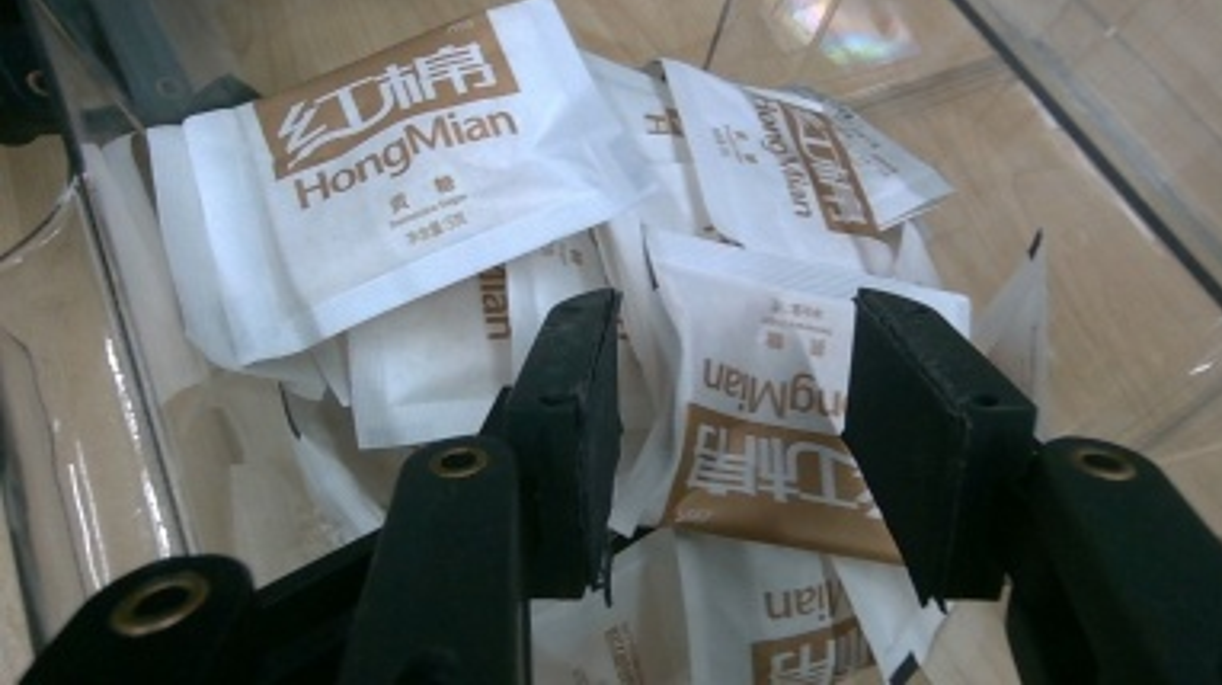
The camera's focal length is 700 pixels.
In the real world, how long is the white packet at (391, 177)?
2.6 inches
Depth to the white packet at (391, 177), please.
4.4 inches
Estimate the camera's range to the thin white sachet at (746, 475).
4.2 inches
